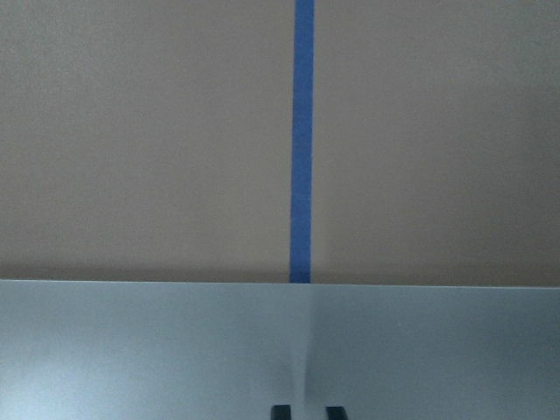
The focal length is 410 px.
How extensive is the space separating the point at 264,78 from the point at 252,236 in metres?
0.080

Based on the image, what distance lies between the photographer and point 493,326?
0.608 ft

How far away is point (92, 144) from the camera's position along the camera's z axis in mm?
200

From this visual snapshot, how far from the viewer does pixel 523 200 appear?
7.96 inches

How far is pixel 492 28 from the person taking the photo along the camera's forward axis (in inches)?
8.30

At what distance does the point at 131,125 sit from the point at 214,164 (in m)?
0.046

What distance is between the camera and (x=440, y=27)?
21.0 centimetres

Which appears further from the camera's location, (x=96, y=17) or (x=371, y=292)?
(x=96, y=17)

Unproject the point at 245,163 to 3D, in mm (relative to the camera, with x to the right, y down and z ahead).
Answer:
(-17, -24, 201)

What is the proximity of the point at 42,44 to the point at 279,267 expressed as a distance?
0.164 m

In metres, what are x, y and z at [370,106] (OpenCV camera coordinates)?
(0.046, -0.053, 0.206)

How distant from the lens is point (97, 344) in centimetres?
18.1

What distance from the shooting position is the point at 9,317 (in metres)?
0.181

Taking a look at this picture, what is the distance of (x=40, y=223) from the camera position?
19.6cm

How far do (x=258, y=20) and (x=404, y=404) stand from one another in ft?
0.648

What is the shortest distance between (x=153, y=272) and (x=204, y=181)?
50 mm

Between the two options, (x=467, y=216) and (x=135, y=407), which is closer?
(x=135, y=407)

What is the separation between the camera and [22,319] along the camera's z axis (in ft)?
0.594

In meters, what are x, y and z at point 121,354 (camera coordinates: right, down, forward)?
(-0.071, 0.064, 0.180)

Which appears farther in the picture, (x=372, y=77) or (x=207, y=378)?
(x=372, y=77)
